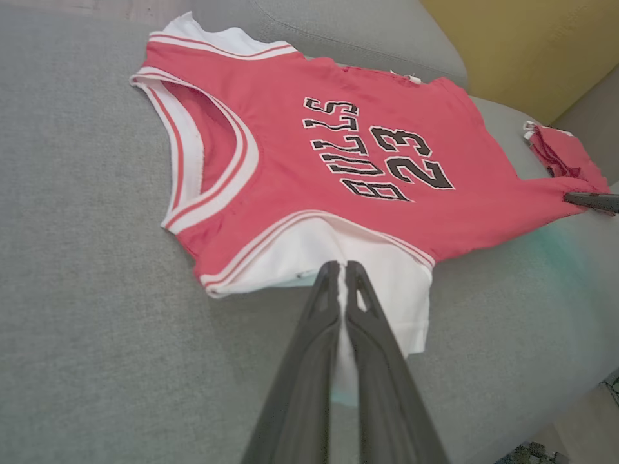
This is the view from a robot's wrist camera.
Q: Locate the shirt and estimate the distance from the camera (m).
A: (289,187), 0.24 m
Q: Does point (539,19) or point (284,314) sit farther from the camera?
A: point (539,19)
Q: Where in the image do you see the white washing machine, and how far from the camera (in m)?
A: not visible
